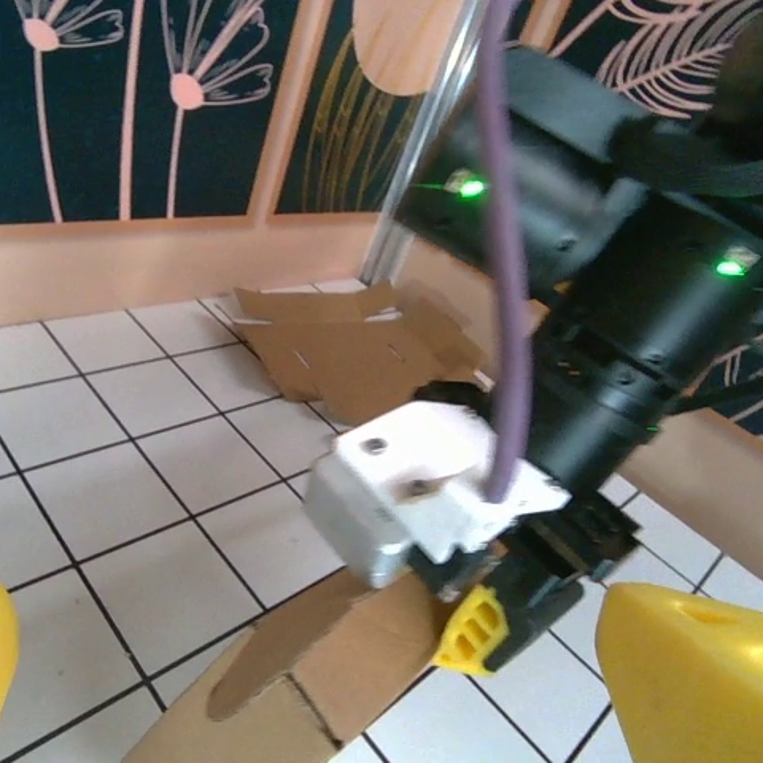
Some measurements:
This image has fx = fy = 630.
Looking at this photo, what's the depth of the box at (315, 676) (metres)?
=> approximately 0.225 metres
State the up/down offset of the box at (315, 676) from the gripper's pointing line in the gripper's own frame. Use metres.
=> down 0.122 metres
